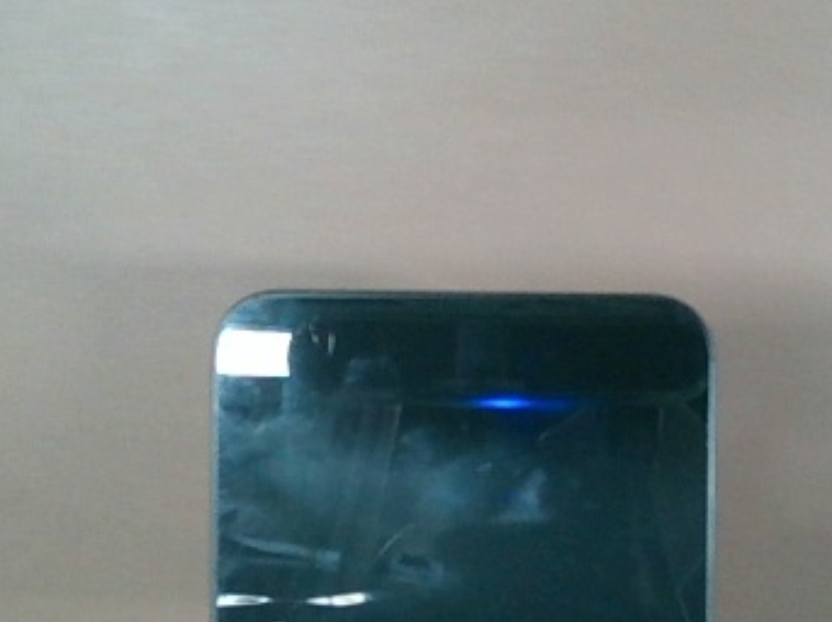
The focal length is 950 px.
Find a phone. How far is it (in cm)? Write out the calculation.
Location: (468, 479)
Endpoints: (215, 573), (709, 578)
Size in pixels = sqrt((709 - 215)^2 + (578 - 573)^2) = 494 px
Physical size ≈ 7.3 cm
Depth = focal length * physical size / size in pixels = 950 * 7.3 / 494 = 14.0 cm
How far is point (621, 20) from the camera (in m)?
0.21
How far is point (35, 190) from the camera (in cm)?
21.8
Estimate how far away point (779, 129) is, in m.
0.22
